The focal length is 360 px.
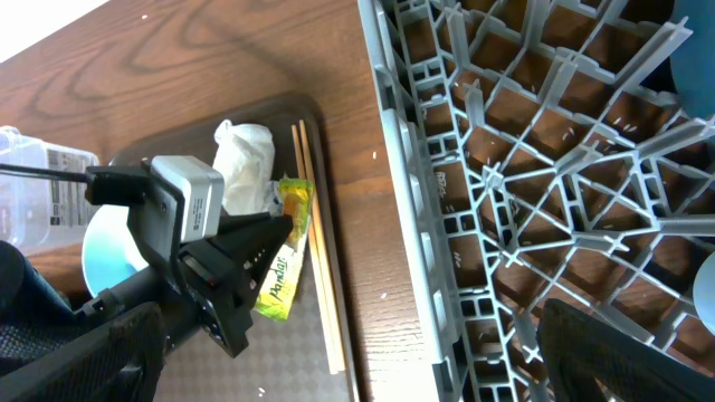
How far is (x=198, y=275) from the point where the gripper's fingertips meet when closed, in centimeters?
16.2

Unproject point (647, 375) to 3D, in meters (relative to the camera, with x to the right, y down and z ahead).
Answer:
(0.052, 0.031, 0.064)

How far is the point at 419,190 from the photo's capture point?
9.87 inches

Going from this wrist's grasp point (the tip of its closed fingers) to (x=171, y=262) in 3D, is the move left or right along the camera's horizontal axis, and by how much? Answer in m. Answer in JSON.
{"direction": "left", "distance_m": 0.106}

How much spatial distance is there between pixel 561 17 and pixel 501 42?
4.7 centimetres

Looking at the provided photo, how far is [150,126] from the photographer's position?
44.3 centimetres

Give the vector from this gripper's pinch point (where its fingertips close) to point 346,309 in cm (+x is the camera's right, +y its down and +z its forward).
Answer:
(-0.7, 6.8, 24.3)

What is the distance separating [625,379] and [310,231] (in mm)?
296

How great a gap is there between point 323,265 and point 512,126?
0.669ft

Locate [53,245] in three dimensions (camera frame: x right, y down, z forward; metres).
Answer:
(-0.349, 0.053, 0.416)

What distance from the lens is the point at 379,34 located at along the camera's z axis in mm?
242

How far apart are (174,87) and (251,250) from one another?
27.6cm

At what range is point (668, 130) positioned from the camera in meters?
0.247

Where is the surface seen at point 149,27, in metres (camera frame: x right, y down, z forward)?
(-0.260, -0.218, 0.455)

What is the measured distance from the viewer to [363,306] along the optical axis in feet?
1.092

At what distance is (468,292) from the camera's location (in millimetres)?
286

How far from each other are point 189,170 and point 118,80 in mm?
362

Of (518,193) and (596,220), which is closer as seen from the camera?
(596,220)

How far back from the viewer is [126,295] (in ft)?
0.720

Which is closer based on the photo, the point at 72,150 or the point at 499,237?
the point at 499,237

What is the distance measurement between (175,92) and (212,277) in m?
0.300

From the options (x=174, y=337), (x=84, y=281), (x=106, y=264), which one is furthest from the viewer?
(x=84, y=281)

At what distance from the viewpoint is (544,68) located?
0.289m

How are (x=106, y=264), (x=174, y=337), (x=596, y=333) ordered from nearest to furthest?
1. (x=596, y=333)
2. (x=174, y=337)
3. (x=106, y=264)

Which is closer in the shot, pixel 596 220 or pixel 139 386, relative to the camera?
pixel 139 386

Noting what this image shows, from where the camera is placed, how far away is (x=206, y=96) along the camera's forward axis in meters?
0.415

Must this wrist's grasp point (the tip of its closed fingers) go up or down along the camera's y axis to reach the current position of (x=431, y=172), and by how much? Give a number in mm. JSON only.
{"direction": "up", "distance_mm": 57}
